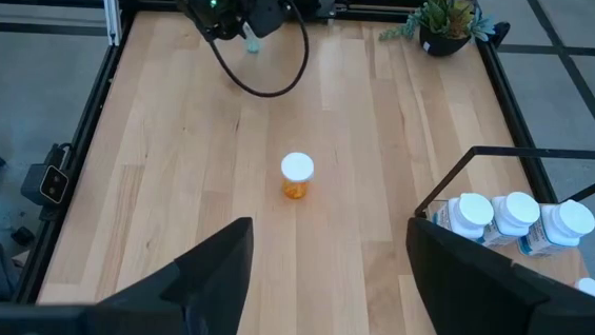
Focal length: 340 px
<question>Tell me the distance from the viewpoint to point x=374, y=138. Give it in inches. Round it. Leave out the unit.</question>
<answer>23</answer>
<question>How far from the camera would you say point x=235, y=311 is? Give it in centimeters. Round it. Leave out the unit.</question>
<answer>9</answer>
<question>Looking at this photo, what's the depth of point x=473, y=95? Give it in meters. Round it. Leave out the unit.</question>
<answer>0.65</answer>
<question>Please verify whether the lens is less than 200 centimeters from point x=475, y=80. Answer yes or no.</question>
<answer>yes</answer>
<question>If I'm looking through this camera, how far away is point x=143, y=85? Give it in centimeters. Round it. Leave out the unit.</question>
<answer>61</answer>
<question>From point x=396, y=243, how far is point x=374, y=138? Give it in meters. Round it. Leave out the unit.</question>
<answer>0.18</answer>
